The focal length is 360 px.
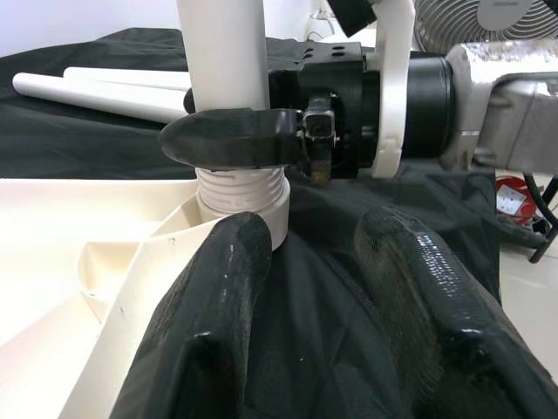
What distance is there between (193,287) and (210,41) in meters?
0.104

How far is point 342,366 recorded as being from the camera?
151 millimetres

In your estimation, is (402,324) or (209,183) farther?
(209,183)

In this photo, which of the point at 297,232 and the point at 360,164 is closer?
the point at 360,164

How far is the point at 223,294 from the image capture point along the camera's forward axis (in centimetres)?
6.2

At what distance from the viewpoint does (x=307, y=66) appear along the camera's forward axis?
14.5 centimetres

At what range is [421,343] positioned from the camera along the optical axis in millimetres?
61

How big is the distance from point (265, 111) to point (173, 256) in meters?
0.078

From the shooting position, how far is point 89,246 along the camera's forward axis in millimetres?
178

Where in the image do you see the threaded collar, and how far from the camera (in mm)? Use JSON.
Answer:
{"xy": [240, 188], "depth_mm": 165}

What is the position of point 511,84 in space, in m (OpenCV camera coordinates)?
(0.087, -0.046, 0.130)

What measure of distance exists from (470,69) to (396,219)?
86mm

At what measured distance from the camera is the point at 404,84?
136 mm

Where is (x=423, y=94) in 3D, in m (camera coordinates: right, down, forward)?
(0.058, -0.045, 0.140)

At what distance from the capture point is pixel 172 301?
0.065 metres

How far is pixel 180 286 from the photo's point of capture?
67mm

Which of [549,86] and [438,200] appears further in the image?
[438,200]
